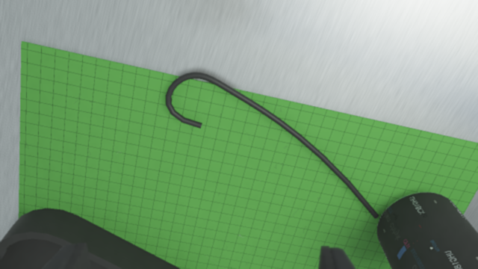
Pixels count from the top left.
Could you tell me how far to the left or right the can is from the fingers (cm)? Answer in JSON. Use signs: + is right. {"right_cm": 15.2}
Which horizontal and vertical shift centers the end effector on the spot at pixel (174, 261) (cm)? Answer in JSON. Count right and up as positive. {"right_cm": -5.5, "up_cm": -20.4}
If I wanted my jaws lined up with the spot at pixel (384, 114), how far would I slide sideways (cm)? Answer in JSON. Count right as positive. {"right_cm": 12.5}
